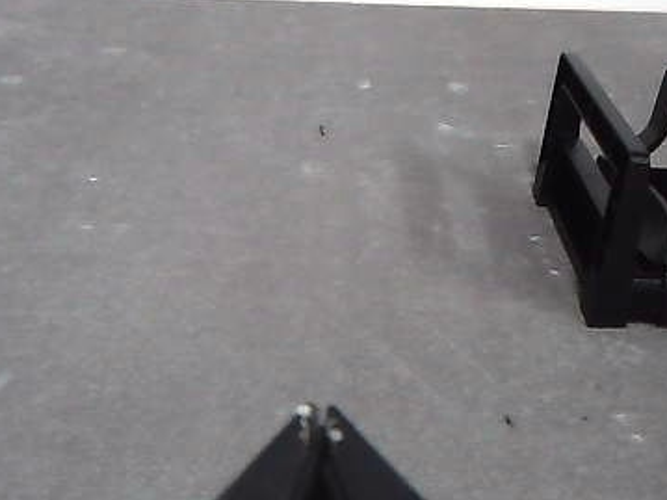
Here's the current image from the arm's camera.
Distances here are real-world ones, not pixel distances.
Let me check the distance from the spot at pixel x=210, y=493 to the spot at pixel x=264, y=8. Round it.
About 55 centimetres apart.

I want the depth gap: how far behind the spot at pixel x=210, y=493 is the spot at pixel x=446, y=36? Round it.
By about 42 centimetres.

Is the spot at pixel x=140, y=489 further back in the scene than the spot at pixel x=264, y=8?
nope

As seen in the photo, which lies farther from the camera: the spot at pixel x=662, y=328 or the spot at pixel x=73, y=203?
The spot at pixel x=73, y=203 is the farther one.

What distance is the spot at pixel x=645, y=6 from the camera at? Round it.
I'd estimate 77 centimetres.

